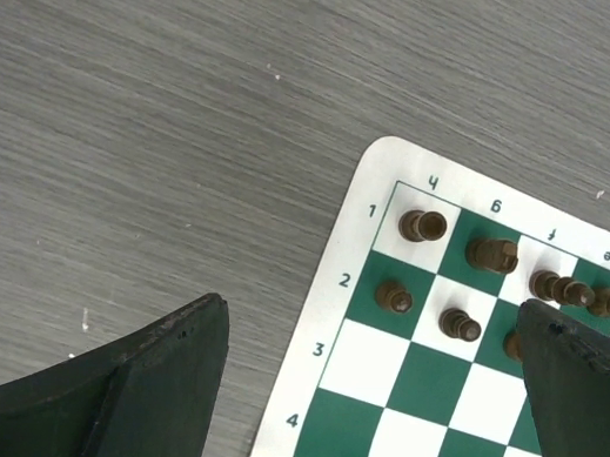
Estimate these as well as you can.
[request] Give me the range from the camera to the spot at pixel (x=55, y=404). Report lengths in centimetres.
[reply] 7.6 cm.
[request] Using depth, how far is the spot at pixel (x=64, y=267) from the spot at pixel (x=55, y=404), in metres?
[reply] 0.186 m.
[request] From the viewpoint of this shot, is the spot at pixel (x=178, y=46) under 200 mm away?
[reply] No.
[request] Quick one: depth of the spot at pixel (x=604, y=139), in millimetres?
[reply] 263 mm.
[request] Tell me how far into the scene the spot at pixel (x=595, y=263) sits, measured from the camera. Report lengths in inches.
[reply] 10.3 in.
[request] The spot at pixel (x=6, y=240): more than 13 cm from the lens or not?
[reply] Yes.
